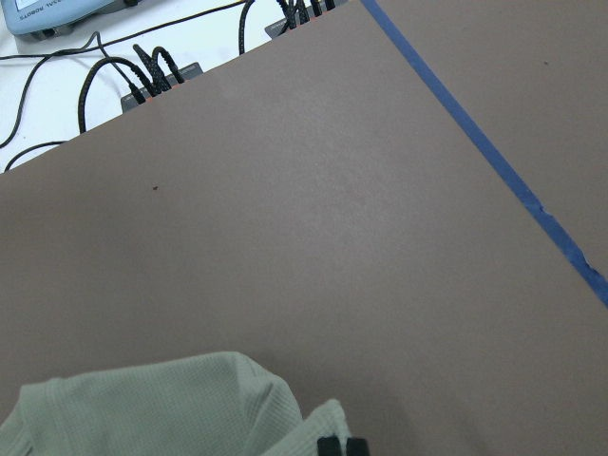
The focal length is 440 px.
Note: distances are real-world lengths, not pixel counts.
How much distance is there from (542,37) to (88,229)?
0.361 meters

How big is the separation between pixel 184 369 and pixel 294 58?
0.802 ft

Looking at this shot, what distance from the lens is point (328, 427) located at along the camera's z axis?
0.177 metres

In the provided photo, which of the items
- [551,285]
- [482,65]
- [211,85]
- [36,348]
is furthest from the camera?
[211,85]

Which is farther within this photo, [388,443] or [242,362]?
[242,362]

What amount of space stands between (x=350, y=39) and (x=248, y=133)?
11.4 cm

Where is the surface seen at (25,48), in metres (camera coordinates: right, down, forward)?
(-0.356, -0.226, 0.556)

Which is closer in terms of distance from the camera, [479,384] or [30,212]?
[479,384]

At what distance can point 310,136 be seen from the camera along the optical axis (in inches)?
12.57

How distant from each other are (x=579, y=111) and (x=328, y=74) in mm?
178

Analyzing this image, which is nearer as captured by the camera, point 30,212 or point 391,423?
point 391,423

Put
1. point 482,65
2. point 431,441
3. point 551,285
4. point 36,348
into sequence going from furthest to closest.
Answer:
point 482,65 → point 36,348 → point 551,285 → point 431,441

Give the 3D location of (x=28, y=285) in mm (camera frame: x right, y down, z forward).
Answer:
(-190, 41, 302)

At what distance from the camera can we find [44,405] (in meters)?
0.268

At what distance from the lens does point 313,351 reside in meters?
0.259

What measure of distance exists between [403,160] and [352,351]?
133 millimetres

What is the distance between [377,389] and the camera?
24.6 cm

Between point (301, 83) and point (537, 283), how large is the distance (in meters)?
0.216

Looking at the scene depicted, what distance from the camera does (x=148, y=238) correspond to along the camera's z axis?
30.3 centimetres

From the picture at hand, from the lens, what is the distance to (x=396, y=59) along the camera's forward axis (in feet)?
1.103

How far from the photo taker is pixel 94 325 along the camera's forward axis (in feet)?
0.932

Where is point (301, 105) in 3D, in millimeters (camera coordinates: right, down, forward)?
(-3, -91, 331)

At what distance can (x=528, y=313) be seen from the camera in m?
0.252
